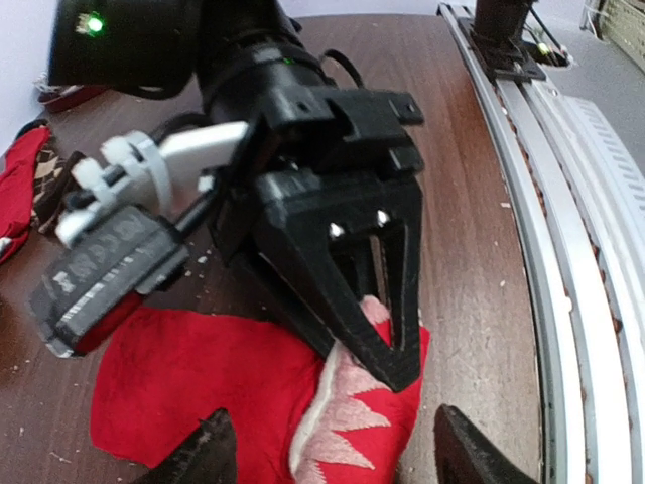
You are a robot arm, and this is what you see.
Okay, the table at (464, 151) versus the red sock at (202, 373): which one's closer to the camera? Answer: The red sock
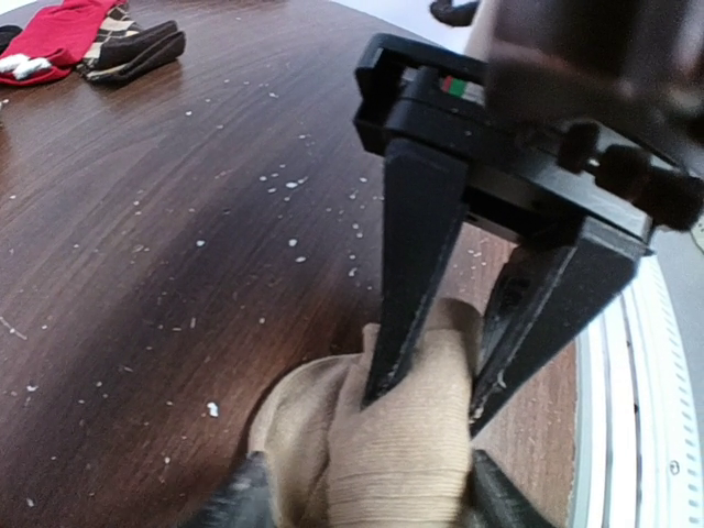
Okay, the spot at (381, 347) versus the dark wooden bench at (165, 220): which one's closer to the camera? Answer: The spot at (381, 347)
